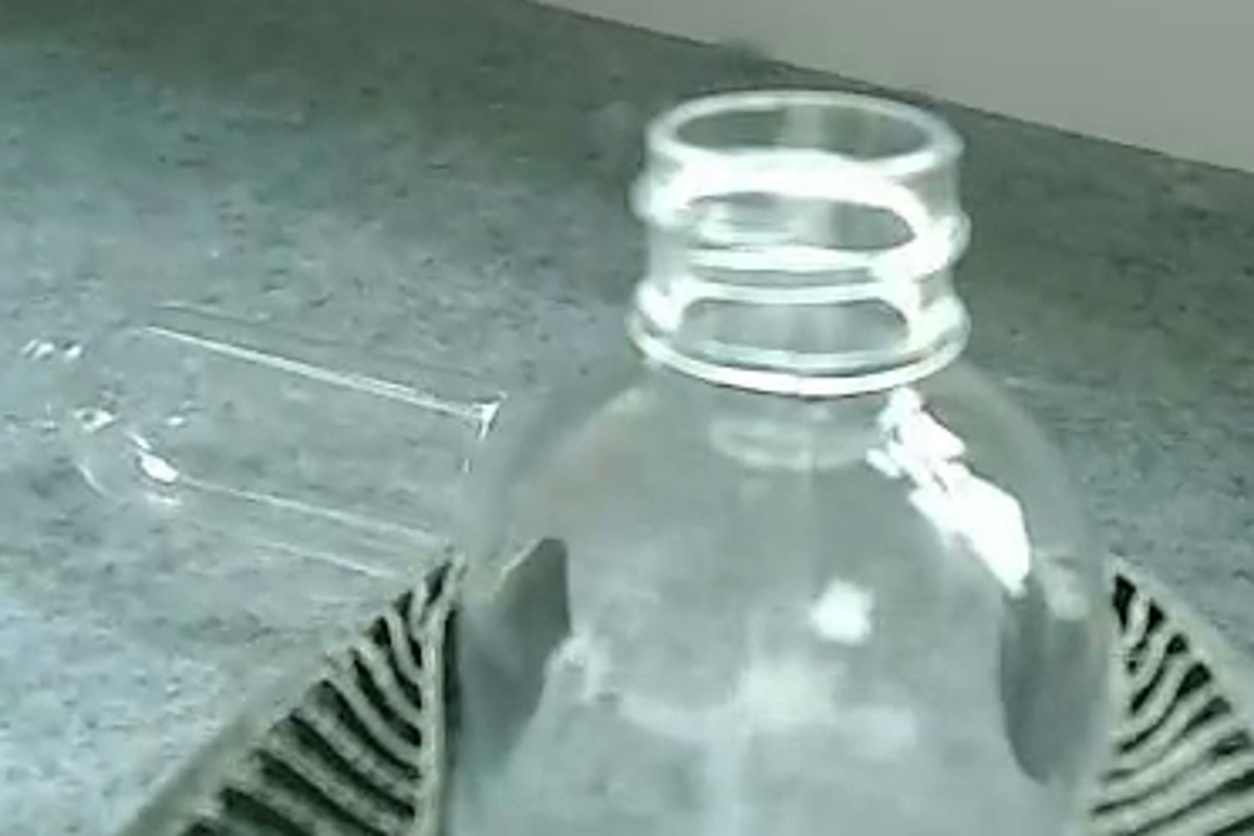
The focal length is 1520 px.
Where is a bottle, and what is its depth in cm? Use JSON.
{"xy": [787, 638], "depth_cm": 9.8}
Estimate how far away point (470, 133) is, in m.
0.471
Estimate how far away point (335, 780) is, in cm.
9.1
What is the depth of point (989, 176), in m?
0.456
